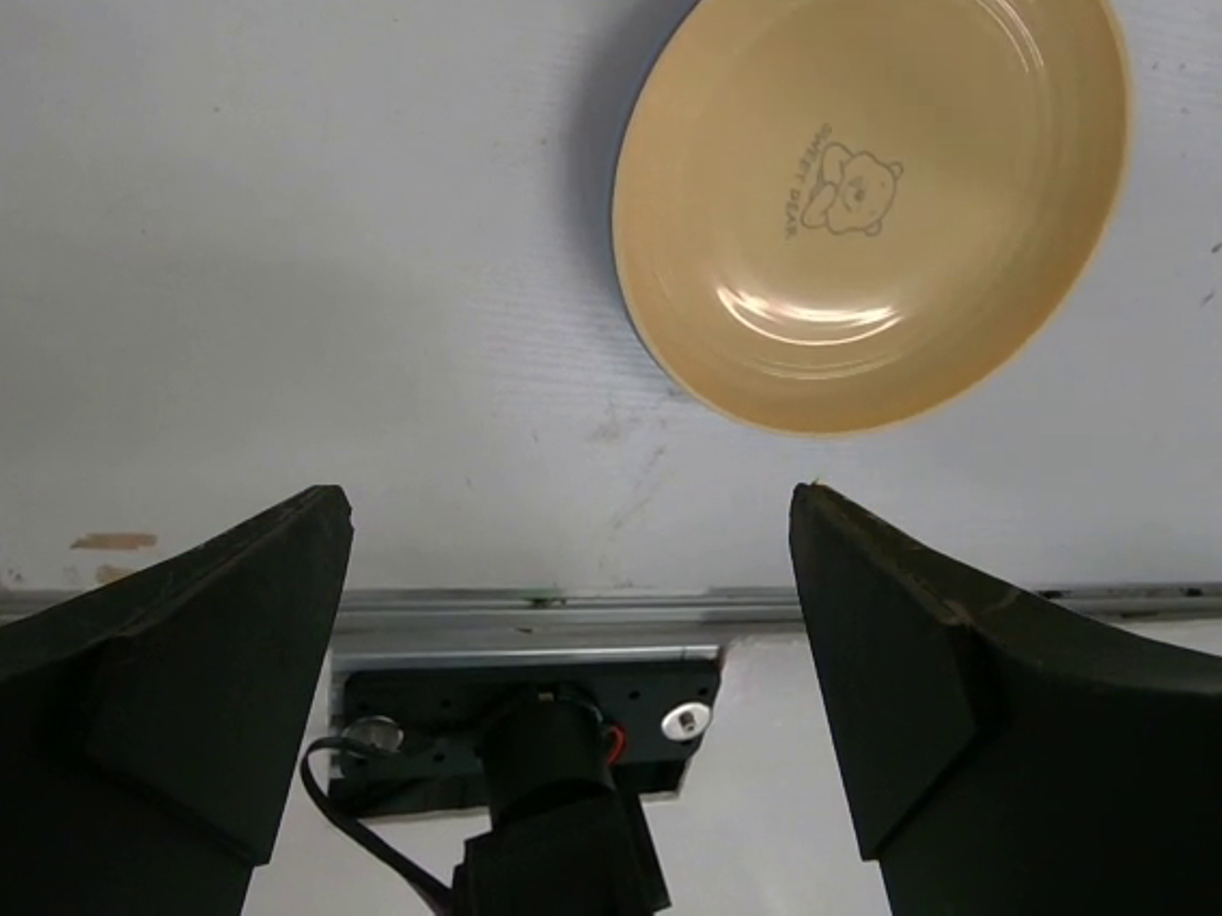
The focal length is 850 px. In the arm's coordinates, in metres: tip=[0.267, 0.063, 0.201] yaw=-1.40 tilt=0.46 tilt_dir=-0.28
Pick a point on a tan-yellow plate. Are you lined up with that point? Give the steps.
Tan-yellow plate: pixel (876, 151)
Spot straight below the gripper: (473, 225)
Error right in the picture ≈ 0.159 m
Error up in the picture ≈ 0.021 m
Picture right, in the arm's axes = (cos(yaw), sin(yaw)) = (cos(-1.40), sin(-1.40)) = (0.170, -0.985)
Picture up, in the arm's axes = (-sin(yaw), cos(yaw)) = (0.985, 0.170)
Move = error right · picture right + error up · picture up = 0.159 · (0.170, -0.985) + 0.021 · (0.985, 0.170) = (0.048, -0.153) m
New position = tip + move = (0.267, 0.063) + (0.048, -0.153) = (0.315, -0.090) m
Distance to move = √(0.048² + (-0.153)²) = 0.160 m
Lined up (within 0.02 m)? 0.160 ≥ 0.02, so no
